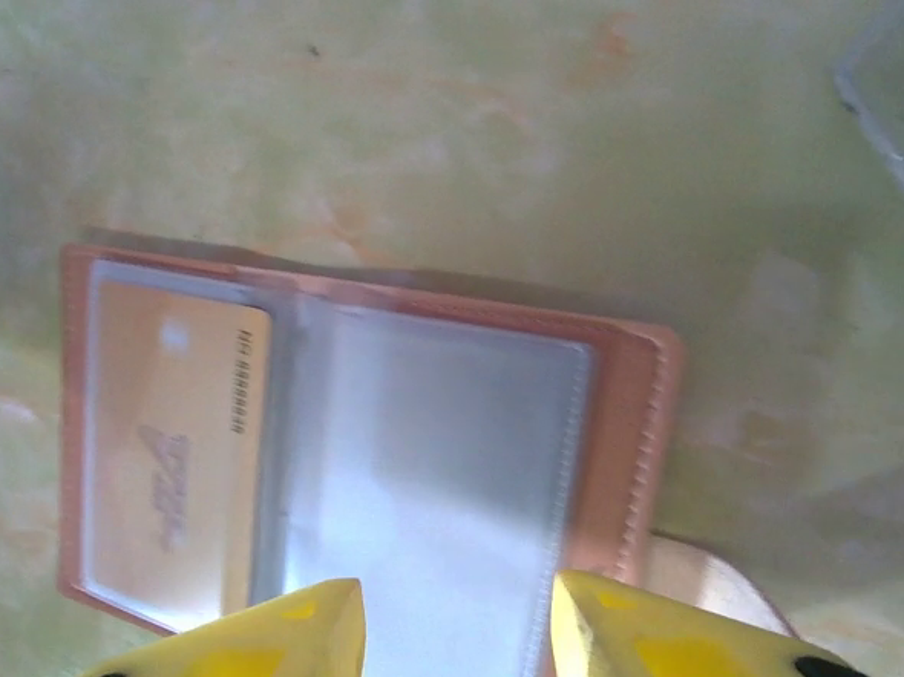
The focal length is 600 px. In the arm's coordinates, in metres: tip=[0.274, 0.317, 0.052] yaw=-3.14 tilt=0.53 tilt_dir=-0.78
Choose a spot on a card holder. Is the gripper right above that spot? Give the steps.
Card holder: pixel (625, 446)
Going straight down, the gripper lands at: (521, 527)
Offset right in the image ≈ 0.021 m
Offset up in the image ≈ 0.018 m
Image right, in the arm's axes = (cos(yaw), sin(yaw)) = (cos(-3.14), sin(-3.14)) = (-1.000, -0.002)
Image up, in the arm's axes = (-sin(yaw), cos(yaw)) = (0.002, -1.000)
Move = offset right × image right + offset up × image up = 0.021 × (-1.000, -0.002) + 0.018 × (0.002, -1.000) = (-0.021, -0.018) m
Goal = tip + move = (0.274, 0.317) + (-0.021, -0.018) = (0.253, 0.299) m
Distance to move = √((-0.021)² + (-0.018)²) = 0.028 m
Lined up (within 0.02 m)? 0.028 ≥ 0.02, so no
